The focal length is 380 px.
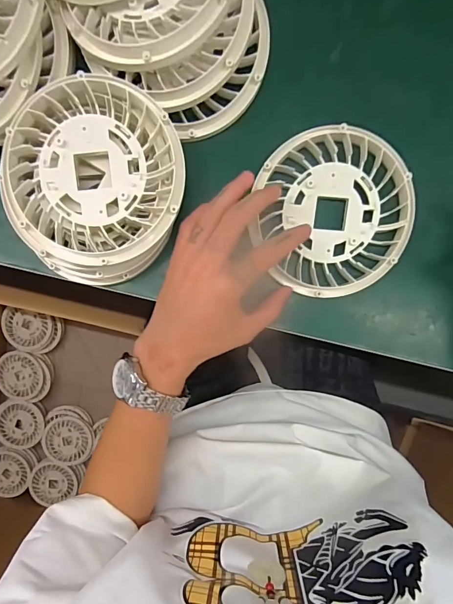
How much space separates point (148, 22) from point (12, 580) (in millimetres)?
419

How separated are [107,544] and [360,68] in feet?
1.509

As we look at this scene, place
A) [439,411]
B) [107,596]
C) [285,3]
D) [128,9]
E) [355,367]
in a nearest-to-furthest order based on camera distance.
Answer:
[107,596] < [128,9] < [285,3] < [355,367] < [439,411]

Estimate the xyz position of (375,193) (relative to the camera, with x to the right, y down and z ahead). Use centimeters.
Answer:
(11.9, -8.1, 35.2)

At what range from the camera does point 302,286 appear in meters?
0.342

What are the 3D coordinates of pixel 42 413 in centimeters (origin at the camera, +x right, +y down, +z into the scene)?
(-54.0, 33.4, 102.5)

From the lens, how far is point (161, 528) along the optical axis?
1.104 feet

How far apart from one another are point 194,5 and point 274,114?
0.319ft

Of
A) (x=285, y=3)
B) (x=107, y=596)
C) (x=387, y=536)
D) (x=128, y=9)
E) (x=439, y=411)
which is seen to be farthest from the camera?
(x=439, y=411)

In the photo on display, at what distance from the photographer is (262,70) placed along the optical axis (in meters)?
0.355

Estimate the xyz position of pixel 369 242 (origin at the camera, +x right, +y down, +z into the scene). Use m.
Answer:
(0.117, -0.042, 0.352)

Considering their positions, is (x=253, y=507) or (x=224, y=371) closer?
(x=253, y=507)

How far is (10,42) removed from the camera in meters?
0.300

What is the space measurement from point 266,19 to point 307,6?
0.038 meters

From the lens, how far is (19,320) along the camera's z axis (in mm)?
1020

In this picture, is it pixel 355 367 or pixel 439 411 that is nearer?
pixel 355 367

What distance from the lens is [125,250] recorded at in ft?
0.990

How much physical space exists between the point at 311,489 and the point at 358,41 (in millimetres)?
389

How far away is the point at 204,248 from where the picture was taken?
29.4 cm

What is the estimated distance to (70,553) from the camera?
268mm

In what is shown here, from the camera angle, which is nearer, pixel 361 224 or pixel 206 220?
pixel 206 220

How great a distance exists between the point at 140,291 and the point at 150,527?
0.224m

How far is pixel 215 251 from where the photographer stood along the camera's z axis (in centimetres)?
28.8
